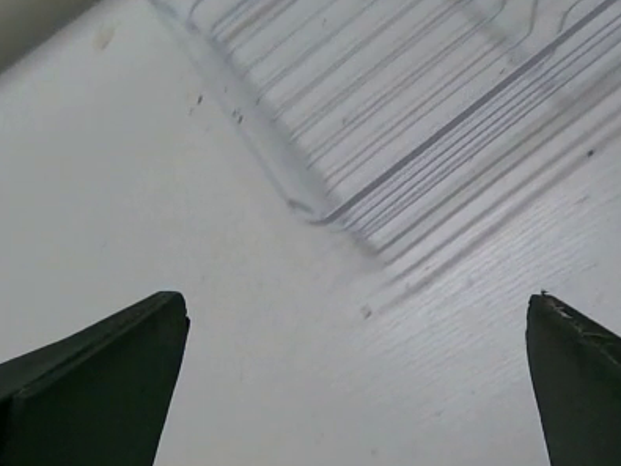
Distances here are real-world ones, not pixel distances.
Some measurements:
The spot at (230,11) and the spot at (407,282) are 34.1 cm apart.
The spot at (222,243) and the spot at (363,417) sit about 19.6 cm from each other.
Straight-line distance, the spot at (2,120) to the spot at (200,84): 24.8 cm.
In the comparison between the spot at (363,417) and the spot at (200,84), the closer to the camera is the spot at (363,417).
The spot at (407,282) lies at roughly 47.3 cm from the camera.
